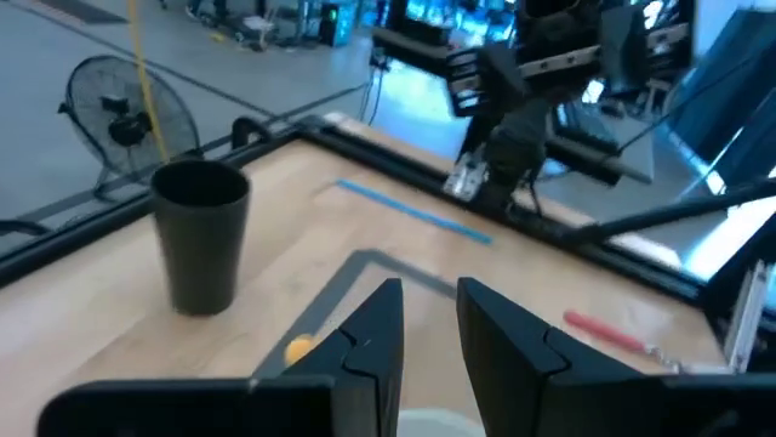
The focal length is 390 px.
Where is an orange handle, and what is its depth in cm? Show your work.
Position in the image: (594, 327)
Opposite edges: (564, 314), (646, 350)
Span in pixels = sqrt((646 - 564)**2 + (350 - 314)**2) = 90 px
True span ~ 10.8 cm
Depth = focal length * true span / span in pixels = 390 * 10.8 / 90 = 46.8 cm
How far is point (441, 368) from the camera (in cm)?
38.8
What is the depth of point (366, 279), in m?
0.463
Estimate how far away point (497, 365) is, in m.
0.077
